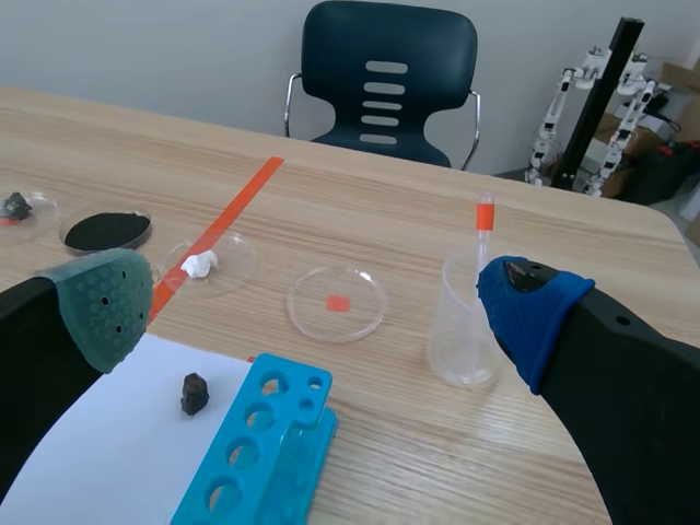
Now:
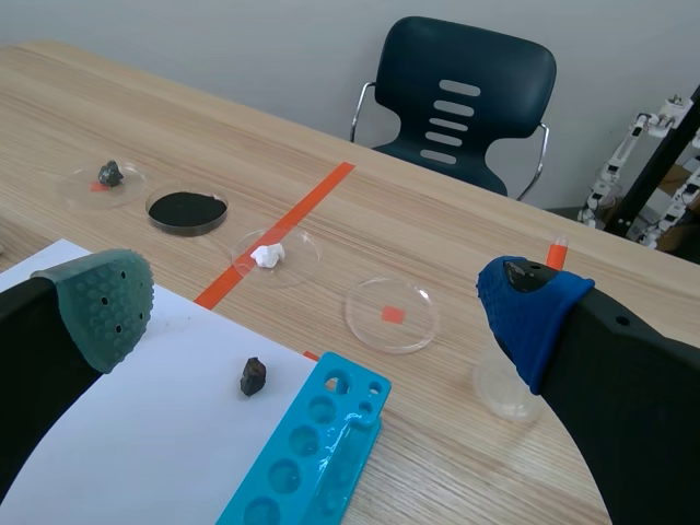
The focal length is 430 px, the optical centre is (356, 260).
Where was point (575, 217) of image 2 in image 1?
[522, 178]
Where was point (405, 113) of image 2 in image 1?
[337, 100]
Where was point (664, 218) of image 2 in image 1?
[604, 166]
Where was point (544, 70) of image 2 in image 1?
[465, 38]
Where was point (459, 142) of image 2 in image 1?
[396, 122]
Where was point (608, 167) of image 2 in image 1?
[545, 125]
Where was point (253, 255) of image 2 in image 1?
[183, 267]
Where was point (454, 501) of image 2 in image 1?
[421, 482]
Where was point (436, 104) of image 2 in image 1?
[366, 86]
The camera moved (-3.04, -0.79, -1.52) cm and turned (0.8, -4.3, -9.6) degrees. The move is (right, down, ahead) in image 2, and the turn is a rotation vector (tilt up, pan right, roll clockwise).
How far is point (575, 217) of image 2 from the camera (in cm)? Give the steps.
Match in image 1: (522, 178)
Lens distortion: small
Without the rotation = (522, 178) rotated by (-0.8, 4.3, 9.6) degrees = (571, 214)
Parallax in x = 571 - 575 = -4 px, too small to triangulate
Depth ≈ 193.7 cm
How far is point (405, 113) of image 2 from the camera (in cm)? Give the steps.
Match in image 1: (337, 100)
Lens distortion: small
Without the rotation = (337, 100) rotated by (-0.8, 4.3, 9.6) degrees = (396, 108)
Parallax in x = 396 - 405 = -9 px, too small to triangulate
Depth ≈ 121.8 cm
